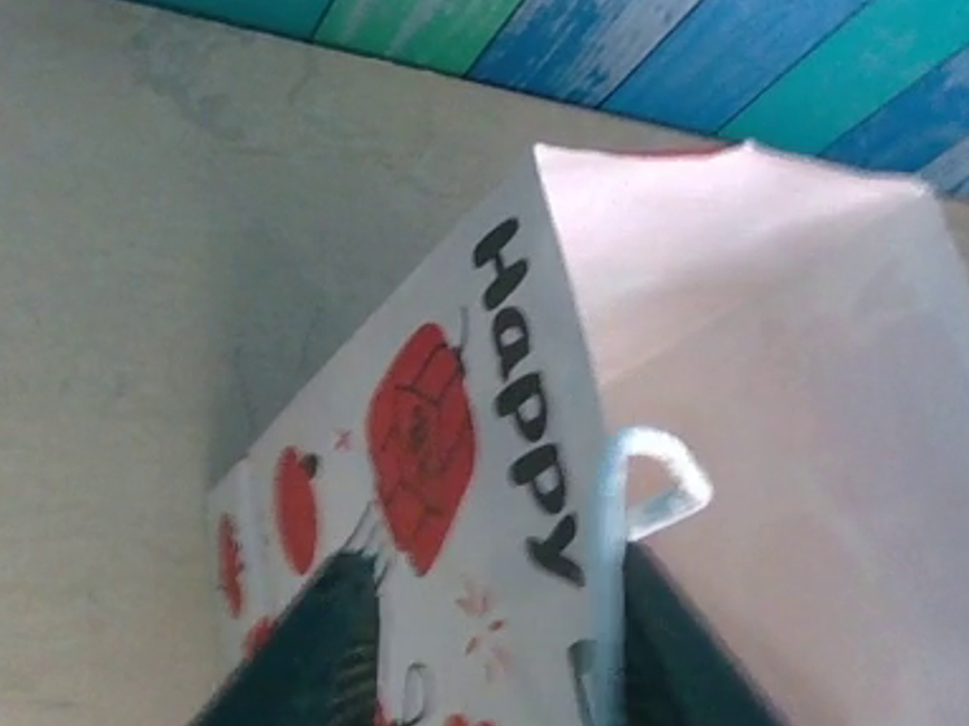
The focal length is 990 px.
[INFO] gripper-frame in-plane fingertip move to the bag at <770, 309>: 3.1 inches to the right and 2.6 inches down
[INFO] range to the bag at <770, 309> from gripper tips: 7.7 inches
